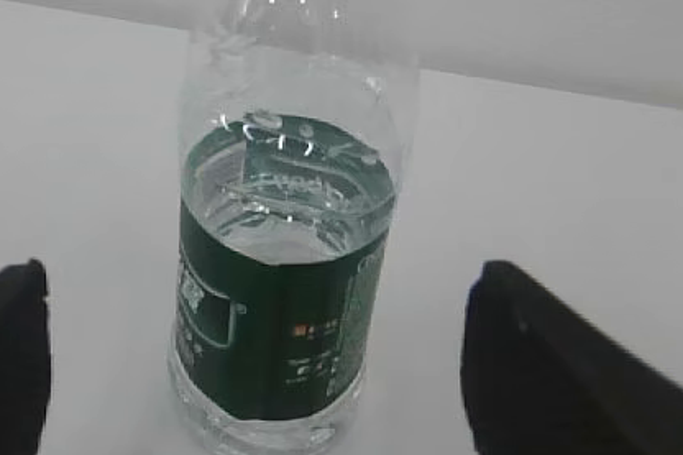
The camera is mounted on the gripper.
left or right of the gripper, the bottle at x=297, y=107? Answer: Right, no doubt.
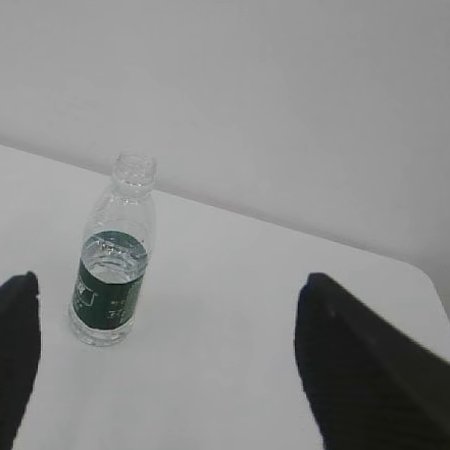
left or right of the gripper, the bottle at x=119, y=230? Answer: Left, no doubt.
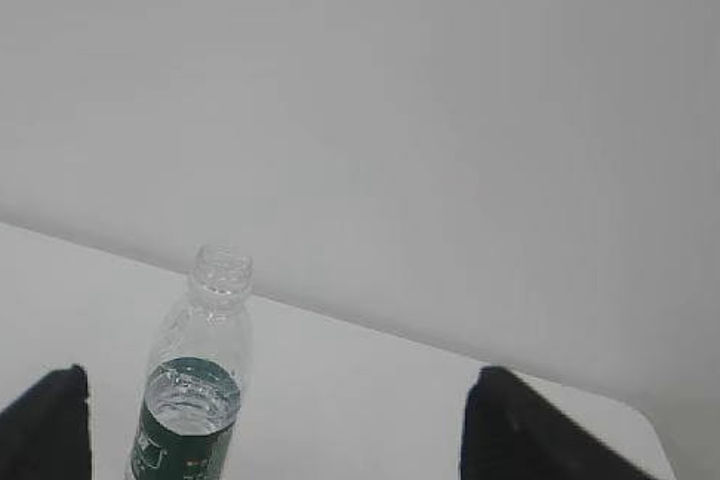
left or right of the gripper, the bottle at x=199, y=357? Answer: Left, no doubt.
